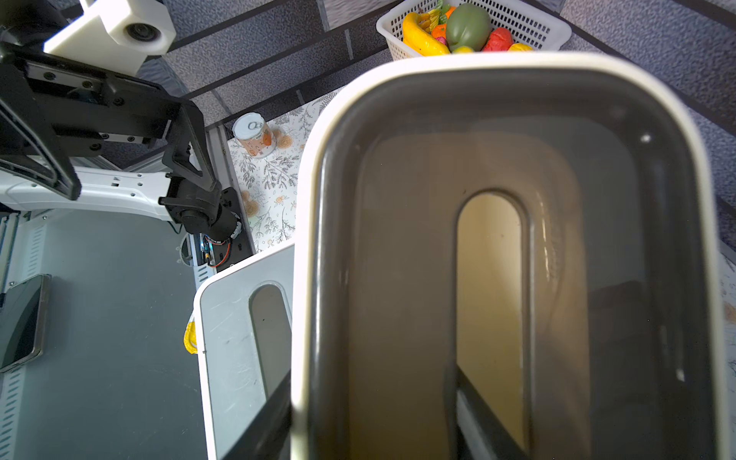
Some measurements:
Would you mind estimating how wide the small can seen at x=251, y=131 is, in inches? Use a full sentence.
The real-world width of the small can seen at x=251, y=131 is close to 2.8 in.
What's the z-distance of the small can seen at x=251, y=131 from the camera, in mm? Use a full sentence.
The z-distance from the camera to the small can seen at x=251, y=131 is 574 mm.
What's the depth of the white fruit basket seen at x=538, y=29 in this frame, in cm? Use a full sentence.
The camera is separated from the white fruit basket seen at x=538, y=29 by 55.5 cm.
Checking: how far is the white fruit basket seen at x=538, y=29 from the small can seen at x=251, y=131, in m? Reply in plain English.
Straight-line distance, the white fruit basket seen at x=538, y=29 to the small can seen at x=251, y=131: 0.658 m.
